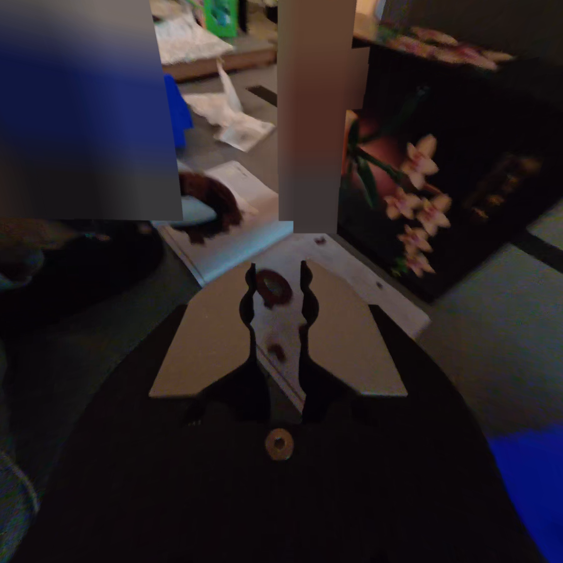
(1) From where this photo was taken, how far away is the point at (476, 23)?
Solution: 0.214 m
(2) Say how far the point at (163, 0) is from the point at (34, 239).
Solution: 1.310 m
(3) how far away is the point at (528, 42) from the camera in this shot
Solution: 0.198 m
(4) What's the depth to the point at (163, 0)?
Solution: 0.919 m
